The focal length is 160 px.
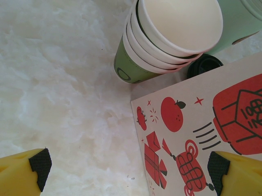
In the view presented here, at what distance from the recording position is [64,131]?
0.779 feet

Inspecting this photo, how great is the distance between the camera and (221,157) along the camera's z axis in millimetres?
82

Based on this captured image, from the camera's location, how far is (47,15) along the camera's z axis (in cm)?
25.9

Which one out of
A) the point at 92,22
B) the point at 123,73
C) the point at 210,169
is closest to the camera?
the point at 210,169

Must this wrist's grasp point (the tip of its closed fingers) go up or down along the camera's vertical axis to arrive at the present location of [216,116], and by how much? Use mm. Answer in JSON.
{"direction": "up", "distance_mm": 21}

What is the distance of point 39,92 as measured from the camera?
23.6 cm

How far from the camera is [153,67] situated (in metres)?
0.18

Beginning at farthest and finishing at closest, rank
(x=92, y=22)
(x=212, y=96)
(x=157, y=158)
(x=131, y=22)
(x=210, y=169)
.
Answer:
(x=92, y=22)
(x=157, y=158)
(x=131, y=22)
(x=212, y=96)
(x=210, y=169)

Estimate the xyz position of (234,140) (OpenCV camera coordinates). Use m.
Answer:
(0.074, 0.029, 0.111)

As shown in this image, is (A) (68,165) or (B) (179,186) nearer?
(B) (179,186)

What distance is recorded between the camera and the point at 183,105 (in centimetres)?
15.3

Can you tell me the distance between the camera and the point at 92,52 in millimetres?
273

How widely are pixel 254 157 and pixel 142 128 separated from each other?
0.520ft

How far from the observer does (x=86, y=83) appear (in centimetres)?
26.0

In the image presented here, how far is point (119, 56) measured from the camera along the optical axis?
0.22m

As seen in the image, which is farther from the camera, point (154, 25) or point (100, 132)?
point (100, 132)

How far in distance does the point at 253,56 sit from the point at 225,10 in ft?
0.61

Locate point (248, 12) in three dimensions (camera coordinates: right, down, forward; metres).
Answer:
(0.163, -0.118, 0.216)

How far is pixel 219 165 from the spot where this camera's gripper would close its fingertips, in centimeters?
4.9

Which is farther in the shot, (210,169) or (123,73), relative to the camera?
(123,73)

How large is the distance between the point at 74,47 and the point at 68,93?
0.260 ft

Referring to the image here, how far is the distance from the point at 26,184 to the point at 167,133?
14.2 centimetres

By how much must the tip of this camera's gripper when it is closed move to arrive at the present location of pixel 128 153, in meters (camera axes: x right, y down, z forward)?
(0.000, 0.054, 0.169)

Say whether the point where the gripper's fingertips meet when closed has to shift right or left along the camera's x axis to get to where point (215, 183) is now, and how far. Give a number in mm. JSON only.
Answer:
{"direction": "right", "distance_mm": 48}

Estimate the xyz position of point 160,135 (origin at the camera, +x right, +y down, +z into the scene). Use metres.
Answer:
(0.040, 0.045, 0.198)

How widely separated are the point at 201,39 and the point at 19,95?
0.24m

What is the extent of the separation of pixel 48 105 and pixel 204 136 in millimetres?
210
